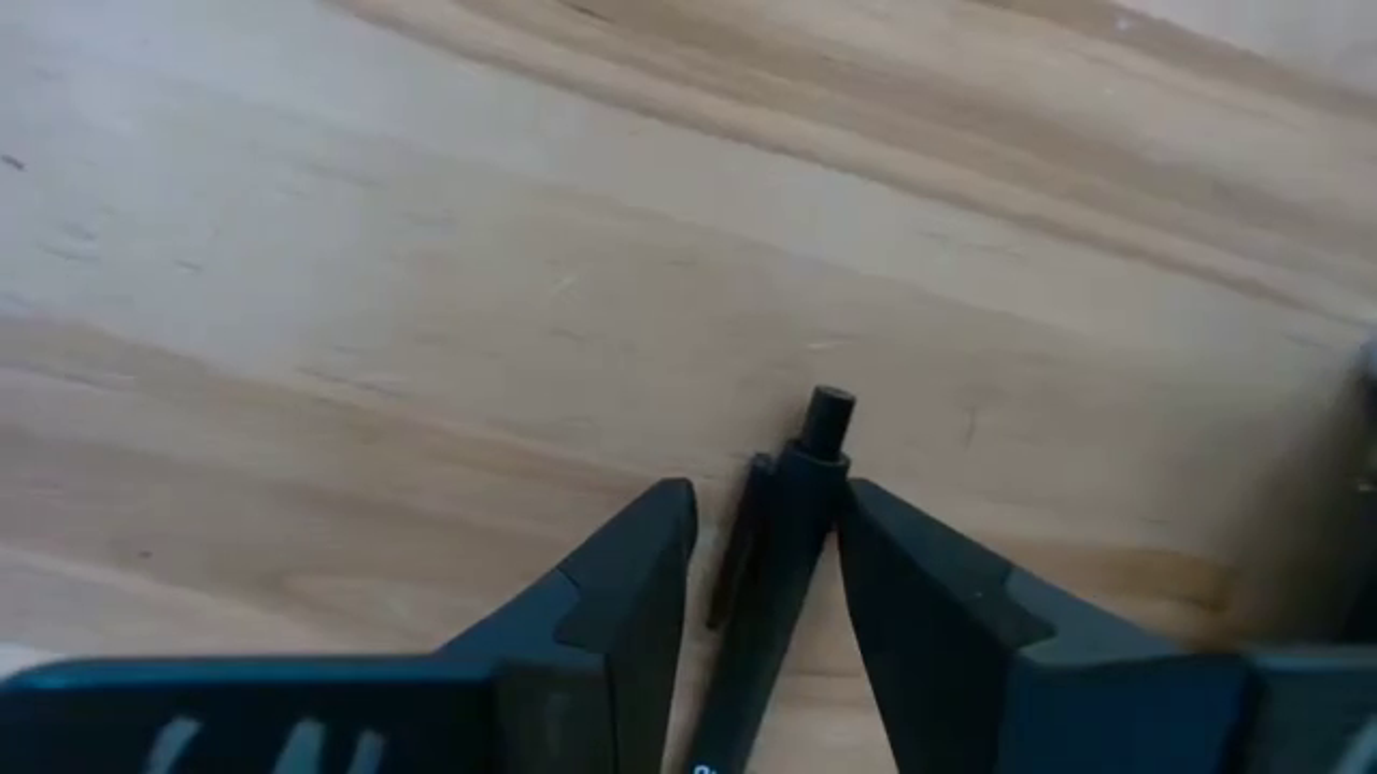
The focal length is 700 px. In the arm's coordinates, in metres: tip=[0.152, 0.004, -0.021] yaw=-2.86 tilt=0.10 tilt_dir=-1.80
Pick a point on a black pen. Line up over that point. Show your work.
Black pen: at (792, 517)
Where the gripper would land: (768, 505)
Offset right in the image ≈ 0.002 m
Offset up in the image ≈ 0.003 m
Image right, in the arm's axes = (cos(yaw), sin(yaw)) = (cos(-2.86), sin(-2.86)) = (-0.961, -0.278)
Image up, in the arm's axes = (-sin(yaw), cos(yaw)) = (0.278, -0.961)
Move = offset right × image right + offset up × image up = 0.002 × (-0.961, -0.278) + 0.003 × (0.278, -0.961) = (-0.001, -0.003) m
Target = tip + move = (0.152, 0.004) + (-0.001, -0.003) = (0.151, 0.001) m
Length of the move = √((-0.001)² + (-0.003)²) = 0.003 m
Lined up to begin with (within 0.02 m)? 0.003 < 0.02, so yes
